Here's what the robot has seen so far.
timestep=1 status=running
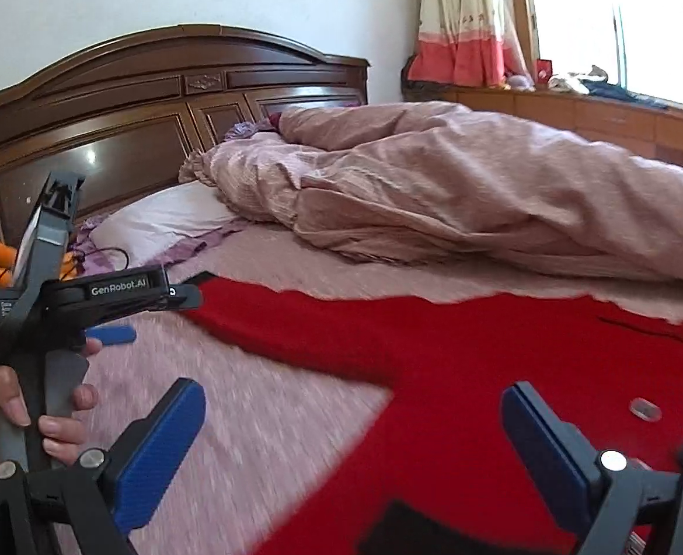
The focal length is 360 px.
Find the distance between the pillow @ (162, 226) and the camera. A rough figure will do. 701 millimeters
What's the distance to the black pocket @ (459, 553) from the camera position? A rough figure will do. 150 millimeters
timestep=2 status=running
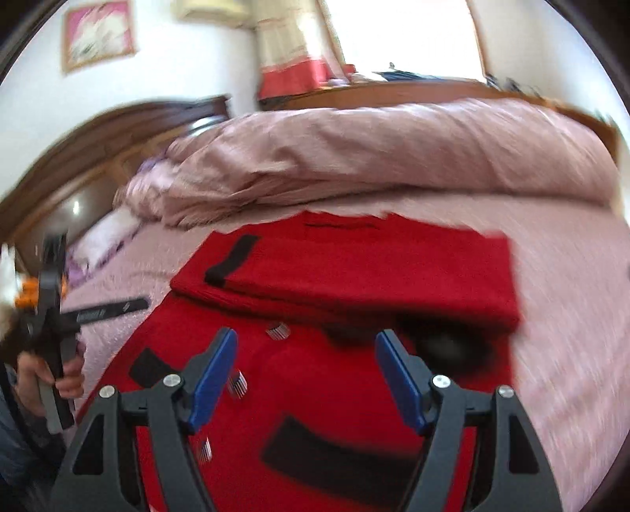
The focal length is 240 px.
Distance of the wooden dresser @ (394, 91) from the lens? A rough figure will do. 1498 millimeters
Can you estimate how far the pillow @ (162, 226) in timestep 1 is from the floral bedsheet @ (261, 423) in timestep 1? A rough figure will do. 582 millimeters
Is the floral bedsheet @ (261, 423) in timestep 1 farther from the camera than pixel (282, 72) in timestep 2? no
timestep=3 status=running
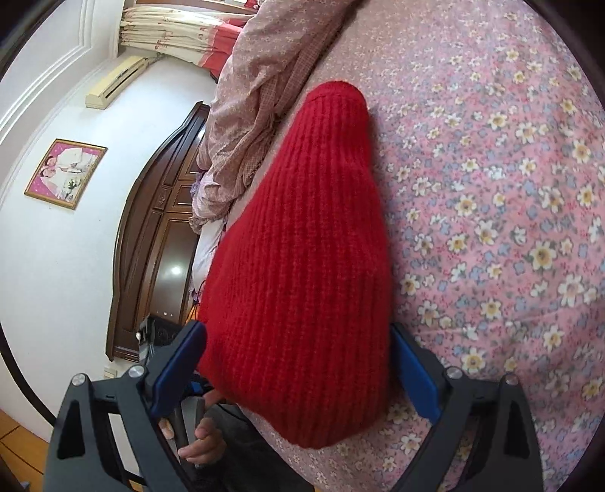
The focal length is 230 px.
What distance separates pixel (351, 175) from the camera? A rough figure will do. 114 millimeters
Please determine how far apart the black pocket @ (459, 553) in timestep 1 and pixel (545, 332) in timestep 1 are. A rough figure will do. 242 millimeters
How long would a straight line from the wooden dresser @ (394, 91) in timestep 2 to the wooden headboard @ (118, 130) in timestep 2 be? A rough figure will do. 2035 millimeters
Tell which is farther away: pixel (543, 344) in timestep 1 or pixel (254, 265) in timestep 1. pixel (254, 265) in timestep 1
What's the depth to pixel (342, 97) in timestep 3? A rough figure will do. 142 millimeters
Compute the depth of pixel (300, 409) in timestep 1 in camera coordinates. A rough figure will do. 289 millimeters
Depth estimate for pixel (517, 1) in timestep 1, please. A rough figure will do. 1726 millimeters
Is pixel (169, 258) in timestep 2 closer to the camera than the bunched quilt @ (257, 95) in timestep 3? no
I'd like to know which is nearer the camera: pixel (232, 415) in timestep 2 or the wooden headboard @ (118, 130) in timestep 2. pixel (232, 415) in timestep 2
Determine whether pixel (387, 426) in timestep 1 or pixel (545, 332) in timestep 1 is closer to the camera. pixel (387, 426) in timestep 1
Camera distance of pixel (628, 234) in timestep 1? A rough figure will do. 343 millimeters
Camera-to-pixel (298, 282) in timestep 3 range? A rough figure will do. 95 millimeters
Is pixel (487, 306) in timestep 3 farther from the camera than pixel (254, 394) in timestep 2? no
